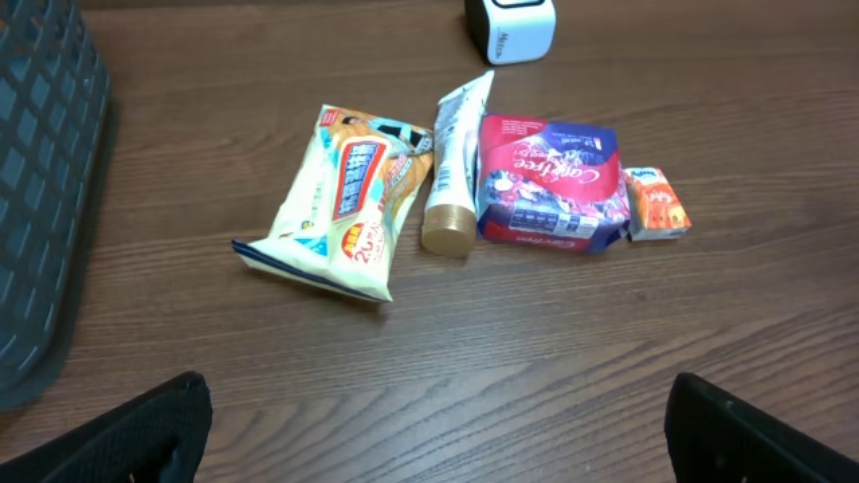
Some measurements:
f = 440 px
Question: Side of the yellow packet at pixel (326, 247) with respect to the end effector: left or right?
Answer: left

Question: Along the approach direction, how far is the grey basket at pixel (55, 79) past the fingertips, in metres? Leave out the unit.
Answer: 0.279

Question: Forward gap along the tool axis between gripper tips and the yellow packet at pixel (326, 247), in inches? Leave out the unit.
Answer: 9.7

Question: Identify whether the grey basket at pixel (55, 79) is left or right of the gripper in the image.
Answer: left

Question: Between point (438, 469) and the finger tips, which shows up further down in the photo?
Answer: point (438, 469)

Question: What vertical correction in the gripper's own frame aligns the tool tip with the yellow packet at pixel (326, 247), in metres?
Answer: 0.087 down

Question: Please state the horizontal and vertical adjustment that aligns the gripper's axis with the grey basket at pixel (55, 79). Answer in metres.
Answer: 0.286 left, 0.039 up

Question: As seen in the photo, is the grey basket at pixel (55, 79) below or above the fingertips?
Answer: above

